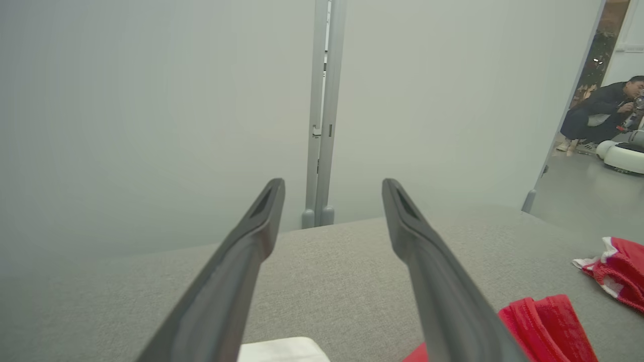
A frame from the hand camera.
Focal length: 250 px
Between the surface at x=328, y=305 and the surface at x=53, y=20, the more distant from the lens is the surface at x=53, y=20.
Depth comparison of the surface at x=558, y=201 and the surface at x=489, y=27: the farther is the surface at x=558, y=201.
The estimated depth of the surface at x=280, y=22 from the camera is 545 millimeters.
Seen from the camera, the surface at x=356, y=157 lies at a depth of 748 millimeters.
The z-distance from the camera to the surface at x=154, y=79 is 500 millimeters.
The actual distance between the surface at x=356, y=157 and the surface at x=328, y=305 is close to 512 millimeters.
